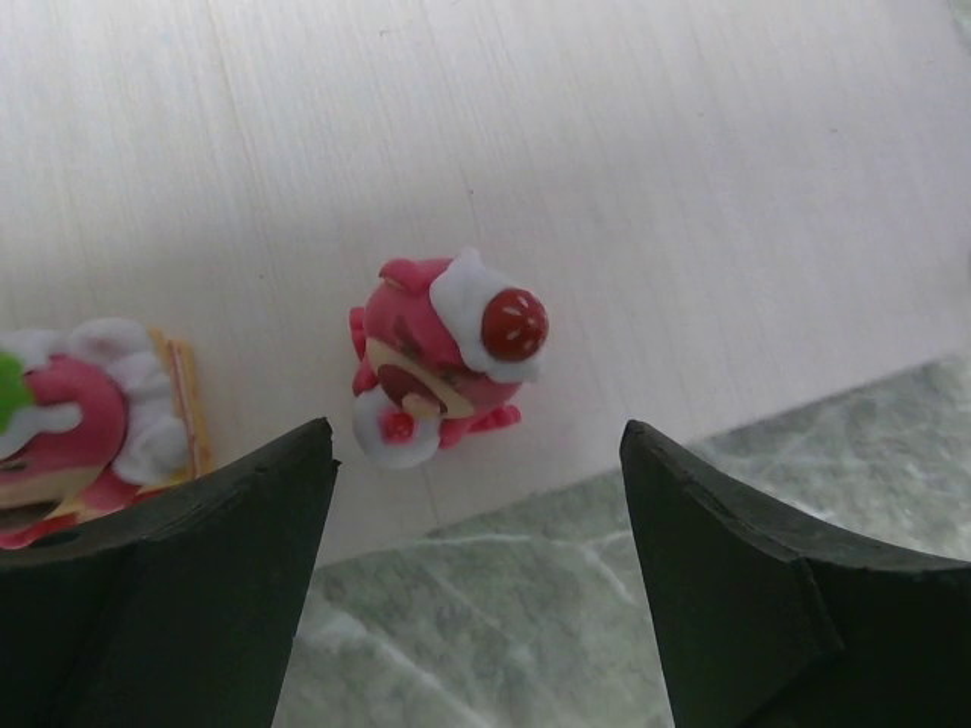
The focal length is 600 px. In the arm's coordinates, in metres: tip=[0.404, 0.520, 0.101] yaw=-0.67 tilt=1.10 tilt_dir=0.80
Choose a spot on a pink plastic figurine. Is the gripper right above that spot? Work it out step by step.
Pink plastic figurine: at (449, 337)
Where the gripper would land: (475, 434)
Offset right in the picture ≈ -0.010 m
Offset up in the picture ≈ 0.016 m
Picture right, in the arm's axes = (cos(yaw), sin(yaw)) = (cos(-0.67), sin(-0.67)) = (0.784, -0.621)
Picture up, in the arm's axes = (-sin(yaw), cos(yaw)) = (0.621, 0.784)
Move = offset right × picture right + offset up × picture up = -0.010 × (0.784, -0.621) + 0.016 × (0.621, 0.784) = (0.002, 0.019) m
New position = tip + move = (0.404, 0.520) + (0.002, 0.019) = (0.406, 0.539) m
Distance to move = √(0.002² + 0.019²) = 0.019 m
Lined up (within 0.02 m)? 0.019 < 0.02, so yes
